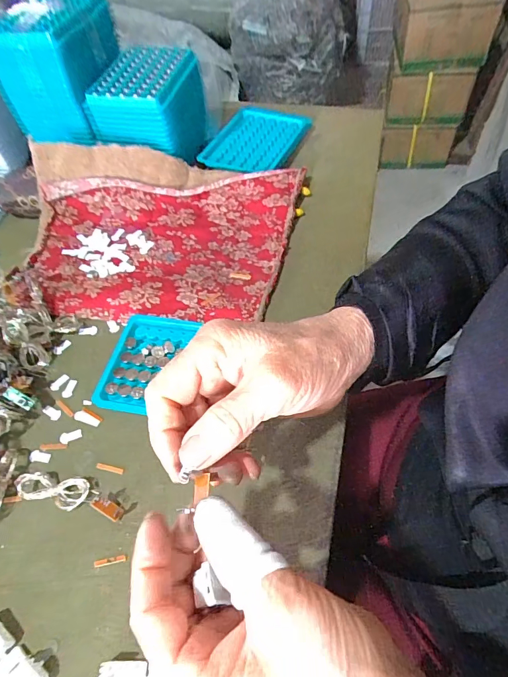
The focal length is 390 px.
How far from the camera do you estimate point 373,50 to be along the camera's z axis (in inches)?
91.00

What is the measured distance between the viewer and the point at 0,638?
219 millimetres

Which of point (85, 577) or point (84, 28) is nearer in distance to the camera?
point (85, 577)

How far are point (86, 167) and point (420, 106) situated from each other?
163.1 cm

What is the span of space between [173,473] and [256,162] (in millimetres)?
424

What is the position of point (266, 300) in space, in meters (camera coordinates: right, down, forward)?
(0.012, -0.033, 0.370)

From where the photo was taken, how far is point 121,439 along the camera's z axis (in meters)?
0.302

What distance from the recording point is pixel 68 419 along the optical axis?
317mm

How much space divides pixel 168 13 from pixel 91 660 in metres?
2.113

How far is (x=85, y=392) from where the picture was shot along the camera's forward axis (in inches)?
13.17

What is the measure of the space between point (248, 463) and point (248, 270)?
0.763 feet

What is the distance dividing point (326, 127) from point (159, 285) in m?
0.348

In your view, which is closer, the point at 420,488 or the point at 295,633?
the point at 295,633

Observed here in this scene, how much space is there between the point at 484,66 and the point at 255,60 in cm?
84.6

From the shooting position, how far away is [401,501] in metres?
0.283

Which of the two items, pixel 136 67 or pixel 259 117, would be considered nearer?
pixel 136 67

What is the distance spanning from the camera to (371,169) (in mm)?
502

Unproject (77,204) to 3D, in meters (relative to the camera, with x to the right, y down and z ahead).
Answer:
(-0.193, -0.141, 0.449)

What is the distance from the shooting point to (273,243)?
1.366 feet

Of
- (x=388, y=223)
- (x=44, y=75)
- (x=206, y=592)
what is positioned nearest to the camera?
(x=206, y=592)

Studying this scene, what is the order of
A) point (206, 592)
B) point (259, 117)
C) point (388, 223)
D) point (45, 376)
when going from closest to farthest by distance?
point (206, 592) < point (45, 376) < point (259, 117) < point (388, 223)

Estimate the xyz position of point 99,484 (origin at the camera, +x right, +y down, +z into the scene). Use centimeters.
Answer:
(-11.8, 11.2, 28.1)

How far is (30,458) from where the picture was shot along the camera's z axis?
11.76 inches
